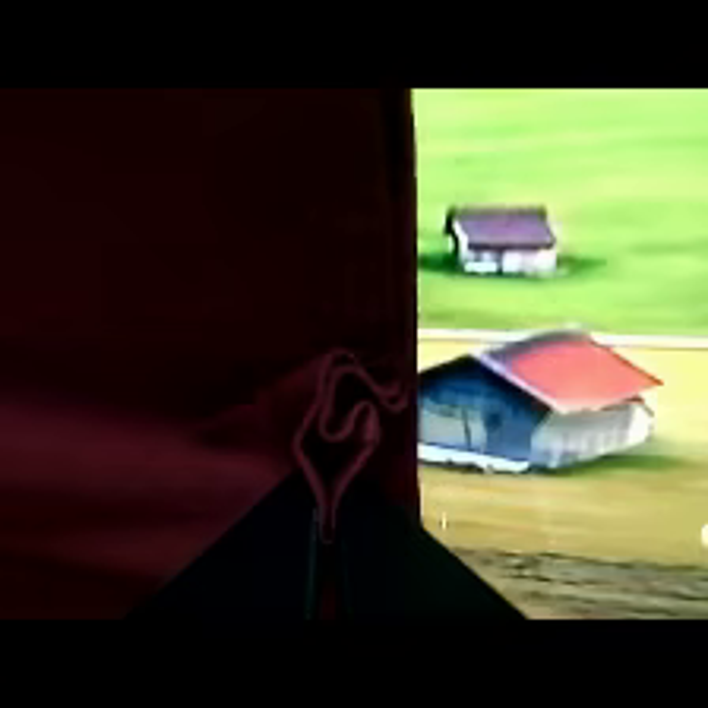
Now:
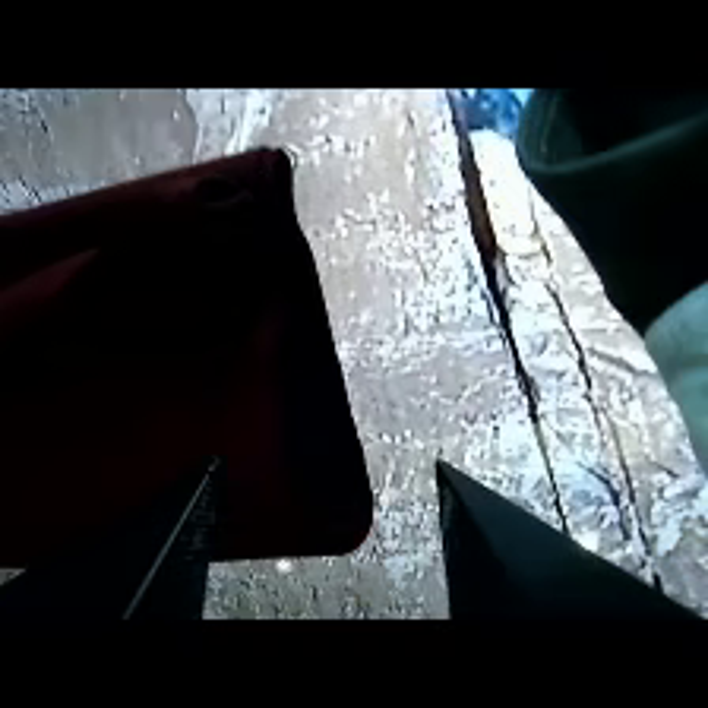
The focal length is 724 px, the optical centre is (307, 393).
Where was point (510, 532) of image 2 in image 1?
on the gripper
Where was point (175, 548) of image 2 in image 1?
on the gripper
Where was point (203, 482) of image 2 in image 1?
on the gripper
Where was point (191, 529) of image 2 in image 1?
on the gripper
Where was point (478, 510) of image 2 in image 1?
on the gripper
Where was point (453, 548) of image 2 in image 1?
on the gripper
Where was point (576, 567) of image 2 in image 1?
on the gripper
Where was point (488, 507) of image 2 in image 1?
on the gripper
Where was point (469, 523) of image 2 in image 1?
on the gripper
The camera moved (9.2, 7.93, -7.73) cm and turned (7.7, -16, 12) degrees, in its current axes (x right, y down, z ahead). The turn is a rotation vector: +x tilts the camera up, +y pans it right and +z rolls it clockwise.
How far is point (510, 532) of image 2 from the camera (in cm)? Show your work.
In image 1: it moves with the camera, so can't triangulate
Depth ≈ 12.7 cm
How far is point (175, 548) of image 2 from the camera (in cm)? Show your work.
In image 1: it moves with the camera, so can't triangulate
Depth ≈ 13.0 cm
